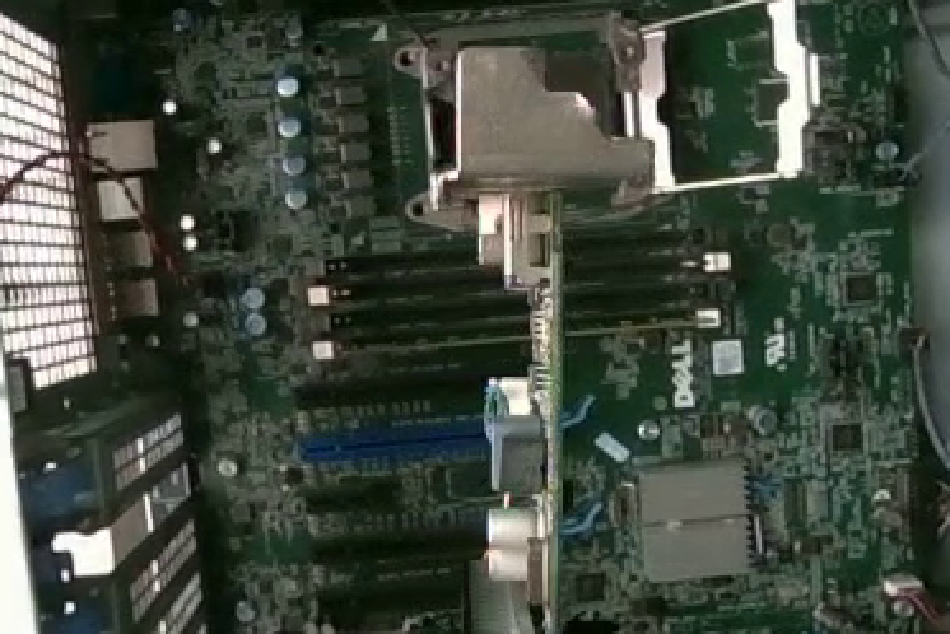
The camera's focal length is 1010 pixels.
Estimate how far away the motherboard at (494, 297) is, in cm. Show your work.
Physical span ≈ 29.0 cm
Endpoints: (158, 316), (908, 274)
Apparent span = √((908 − 158)² + (316 − 274)²) = 751 px
Distance from the camera = focal length × physical span / apparent span = 1010 × 29.0 / 751 = 39.0 cm
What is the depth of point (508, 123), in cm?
12.8
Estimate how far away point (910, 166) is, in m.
0.360
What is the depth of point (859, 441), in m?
0.396
